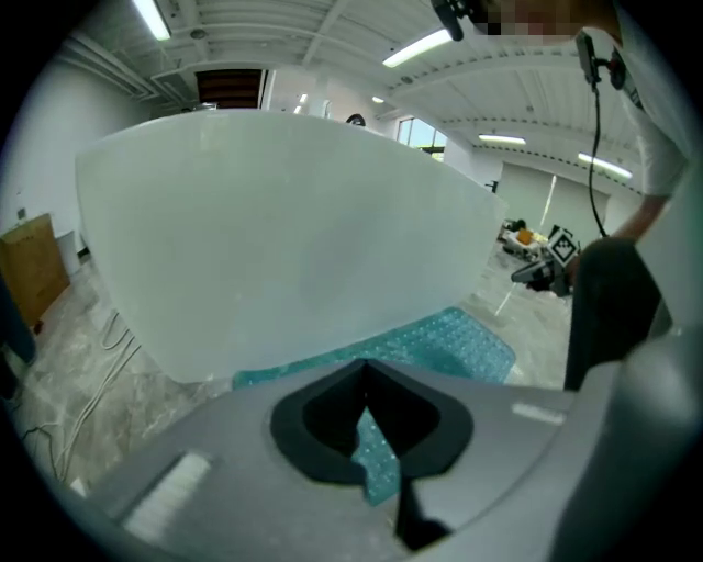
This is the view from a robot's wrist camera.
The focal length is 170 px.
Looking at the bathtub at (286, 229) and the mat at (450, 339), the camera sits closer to the bathtub.
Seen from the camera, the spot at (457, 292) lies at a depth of 0.81 m.
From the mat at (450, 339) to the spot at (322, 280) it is 0.64 m.
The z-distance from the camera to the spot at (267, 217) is 0.27 m.
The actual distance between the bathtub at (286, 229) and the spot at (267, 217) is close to 0.04 m.
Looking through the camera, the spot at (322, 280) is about 0.39 m away.
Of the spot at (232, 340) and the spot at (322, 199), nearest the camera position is the spot at (322, 199).
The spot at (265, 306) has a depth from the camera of 0.36 m.
